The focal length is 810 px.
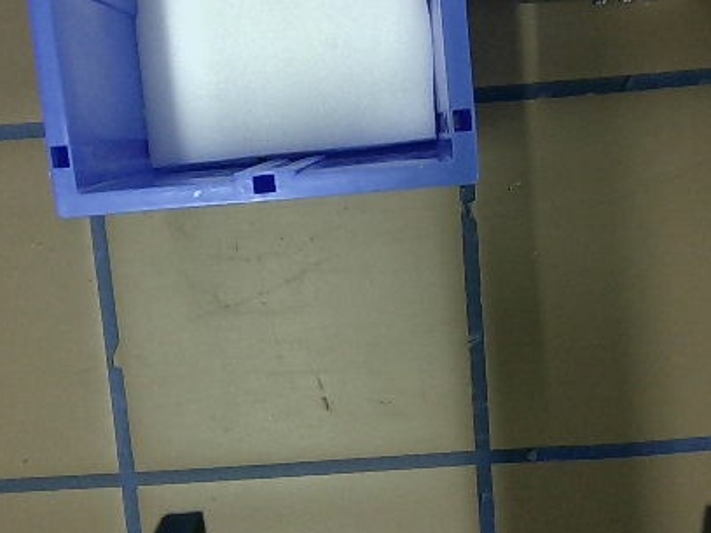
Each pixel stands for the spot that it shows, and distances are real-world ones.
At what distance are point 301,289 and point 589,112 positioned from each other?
0.250m

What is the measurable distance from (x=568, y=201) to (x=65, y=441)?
17.10 inches

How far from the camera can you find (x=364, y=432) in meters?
0.633

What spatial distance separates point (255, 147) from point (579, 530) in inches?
15.13

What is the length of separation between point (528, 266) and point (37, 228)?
1.228ft

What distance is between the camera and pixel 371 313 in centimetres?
61.6

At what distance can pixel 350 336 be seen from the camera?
0.621 meters

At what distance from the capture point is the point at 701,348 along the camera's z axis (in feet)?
1.966

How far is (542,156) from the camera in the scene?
22.94 inches

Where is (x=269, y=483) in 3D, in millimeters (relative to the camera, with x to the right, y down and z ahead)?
(-67, 171, 649)

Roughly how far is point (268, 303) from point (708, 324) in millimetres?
331

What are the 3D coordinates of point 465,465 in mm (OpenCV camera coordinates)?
(86, 154, 630)

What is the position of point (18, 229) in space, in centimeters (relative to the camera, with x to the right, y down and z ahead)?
(-25.8, -2.8, 63.0)

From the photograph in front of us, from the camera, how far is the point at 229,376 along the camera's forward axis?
636 millimetres

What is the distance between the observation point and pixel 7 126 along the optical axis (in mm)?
616

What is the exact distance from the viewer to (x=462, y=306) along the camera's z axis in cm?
60.7

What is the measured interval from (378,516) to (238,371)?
0.523 ft

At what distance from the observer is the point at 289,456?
25.30 inches
